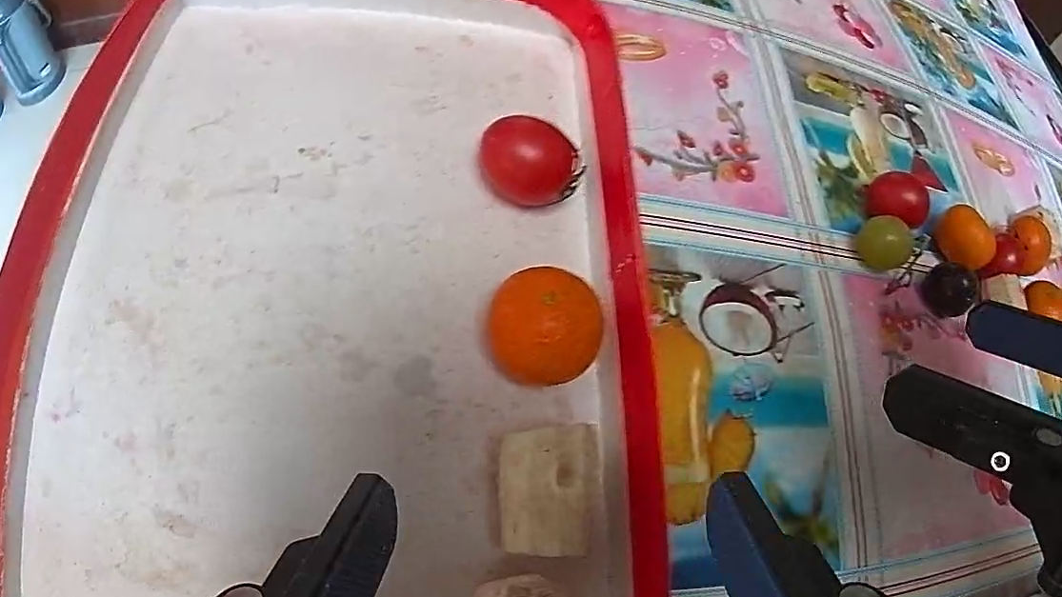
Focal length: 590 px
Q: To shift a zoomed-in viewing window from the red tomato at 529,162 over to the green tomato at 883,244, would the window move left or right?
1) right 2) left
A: 1
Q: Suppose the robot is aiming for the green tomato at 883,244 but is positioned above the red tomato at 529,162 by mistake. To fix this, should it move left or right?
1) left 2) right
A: 2
